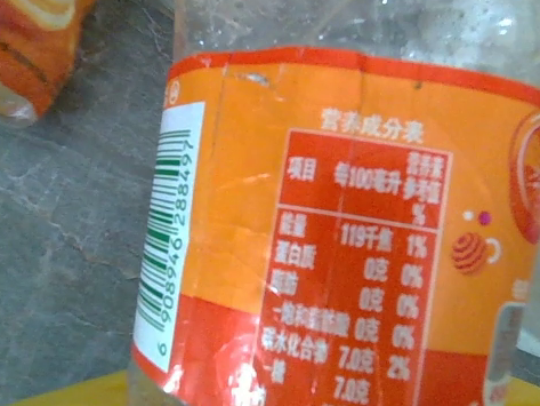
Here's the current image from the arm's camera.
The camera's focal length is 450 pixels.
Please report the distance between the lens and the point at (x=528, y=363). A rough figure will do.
Roughly 21 cm from the viewpoint.
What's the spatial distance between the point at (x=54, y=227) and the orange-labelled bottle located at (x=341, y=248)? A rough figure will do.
Somewhere around 13 cm.
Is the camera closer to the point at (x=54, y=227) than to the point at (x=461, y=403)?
no
